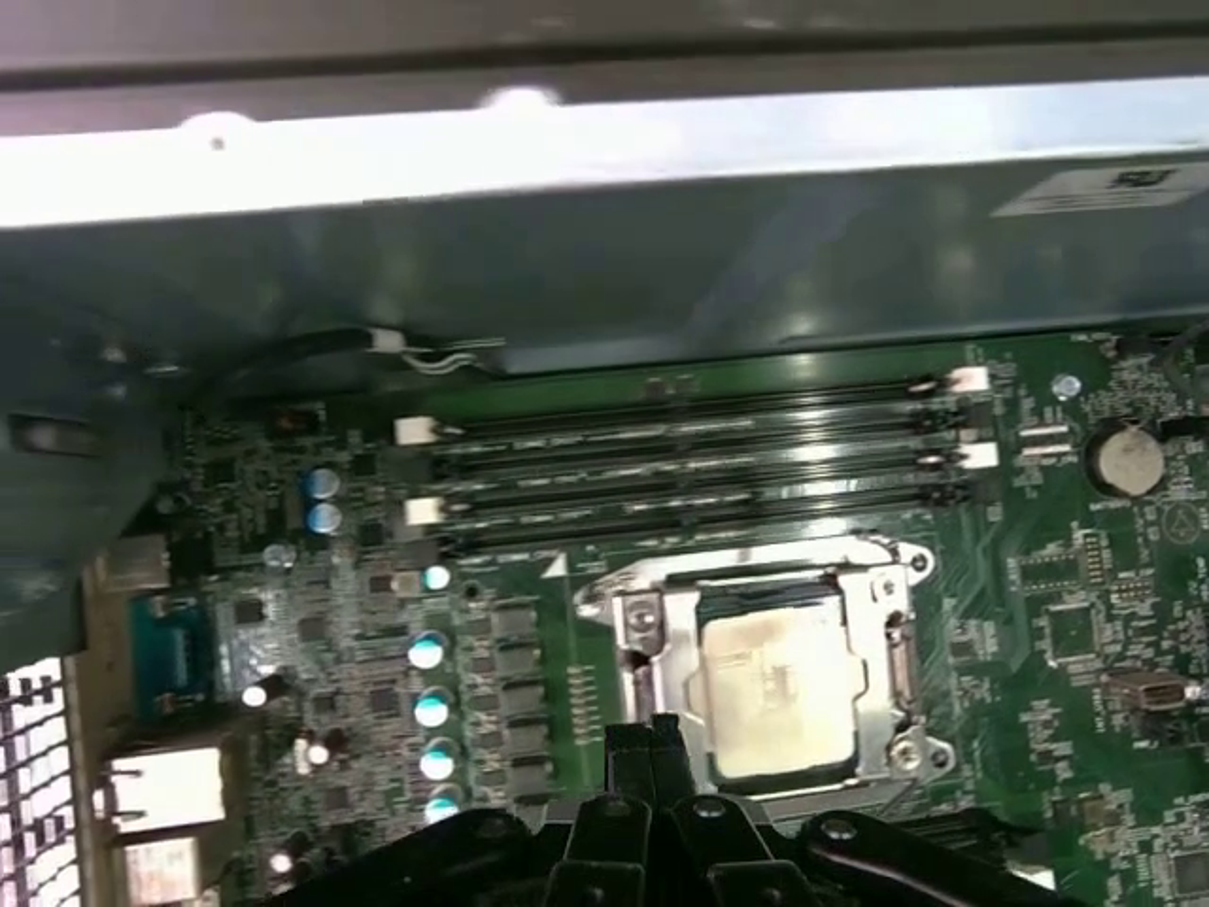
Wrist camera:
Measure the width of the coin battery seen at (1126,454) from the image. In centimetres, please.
about 2.2cm
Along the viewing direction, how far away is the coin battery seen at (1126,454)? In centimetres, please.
about 21.5cm
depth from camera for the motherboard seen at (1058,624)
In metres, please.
about 0.218m
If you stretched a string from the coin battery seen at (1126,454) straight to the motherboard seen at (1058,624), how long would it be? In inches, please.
about 2.1in
